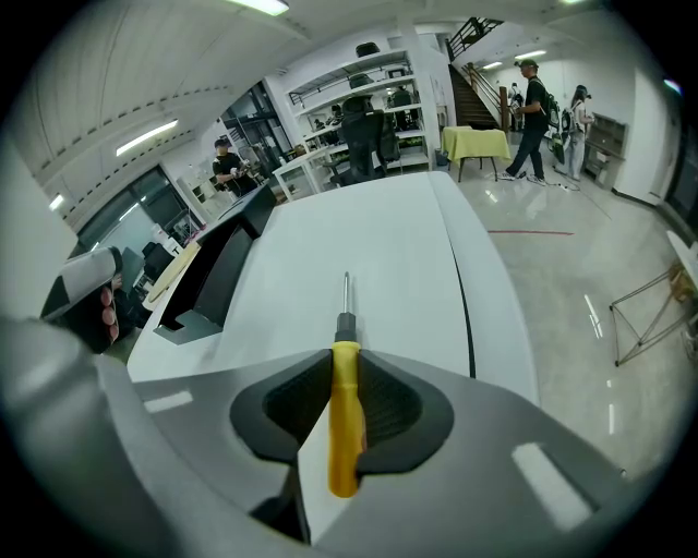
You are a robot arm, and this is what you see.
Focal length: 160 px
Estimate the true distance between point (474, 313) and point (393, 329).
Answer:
6.6 cm.
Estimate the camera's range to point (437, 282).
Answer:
13.5 cm.
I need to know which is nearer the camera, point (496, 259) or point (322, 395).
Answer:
Point (322, 395).
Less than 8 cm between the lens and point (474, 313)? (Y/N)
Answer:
N.
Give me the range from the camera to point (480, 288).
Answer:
11.8 cm.
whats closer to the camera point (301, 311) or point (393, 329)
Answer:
Point (393, 329).
